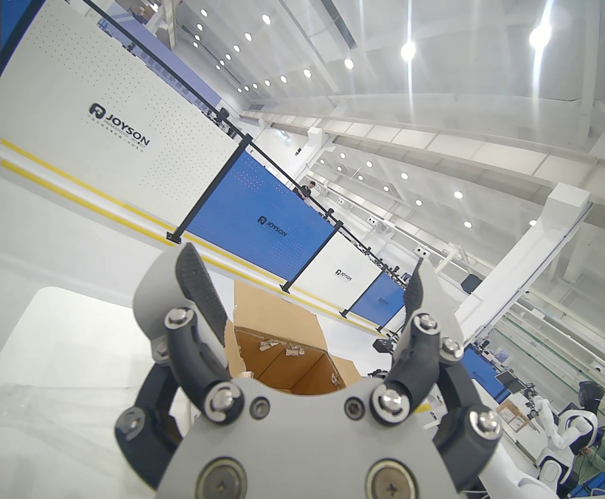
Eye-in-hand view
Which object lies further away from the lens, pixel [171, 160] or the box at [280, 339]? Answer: Pixel [171, 160]
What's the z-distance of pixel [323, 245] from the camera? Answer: 2.98m
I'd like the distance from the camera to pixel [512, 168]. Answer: 5.97m
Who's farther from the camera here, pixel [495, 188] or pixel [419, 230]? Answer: Pixel [419, 230]
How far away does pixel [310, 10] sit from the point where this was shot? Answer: 7.52m
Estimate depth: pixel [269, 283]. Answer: 2.81m
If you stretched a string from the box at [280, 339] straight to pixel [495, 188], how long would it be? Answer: 9.34m
